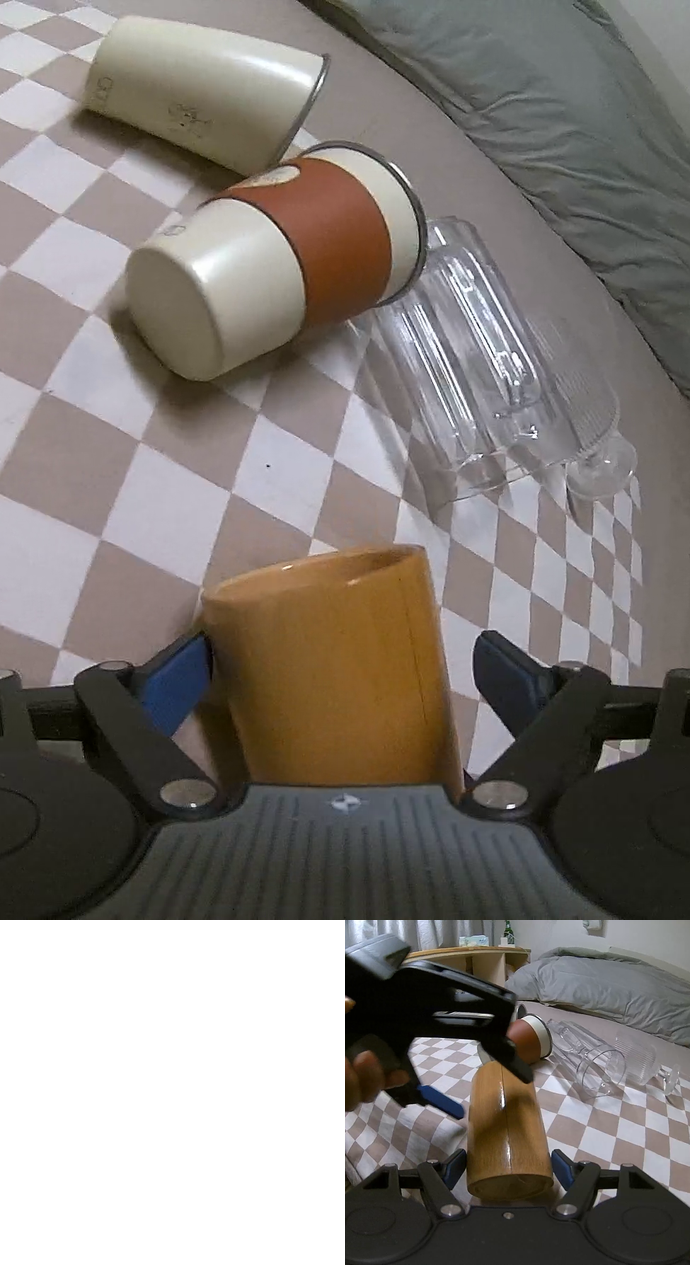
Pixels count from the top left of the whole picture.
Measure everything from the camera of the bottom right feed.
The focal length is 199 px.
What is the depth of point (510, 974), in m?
1.107
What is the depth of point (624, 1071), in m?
0.268
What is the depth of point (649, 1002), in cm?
67.2
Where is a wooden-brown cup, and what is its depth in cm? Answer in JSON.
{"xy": [507, 1132], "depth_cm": 13.0}
